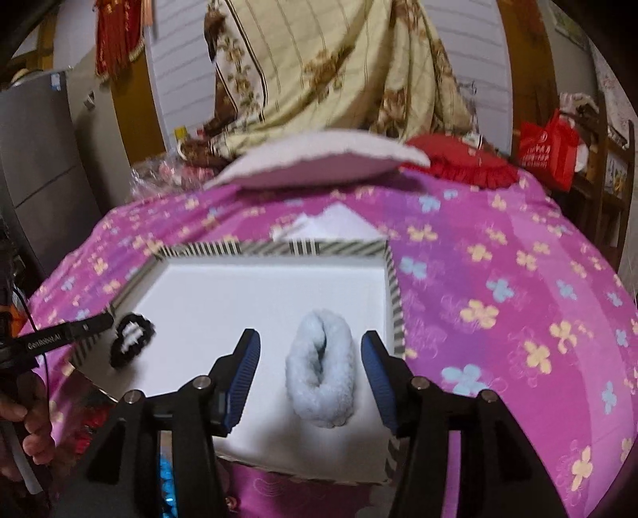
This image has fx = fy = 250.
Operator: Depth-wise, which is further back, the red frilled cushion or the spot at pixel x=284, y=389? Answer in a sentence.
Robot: Given the red frilled cushion and the spot at pixel x=284, y=389, the farther one from the lens is the red frilled cushion.
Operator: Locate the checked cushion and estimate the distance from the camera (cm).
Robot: This image doesn't seem to have a checked cushion in it.
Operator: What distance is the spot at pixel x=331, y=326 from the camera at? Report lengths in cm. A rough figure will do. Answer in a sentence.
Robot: In this image, the depth of the spot at pixel x=331, y=326 is roughly 17 centimeters.
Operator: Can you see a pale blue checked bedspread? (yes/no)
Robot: no
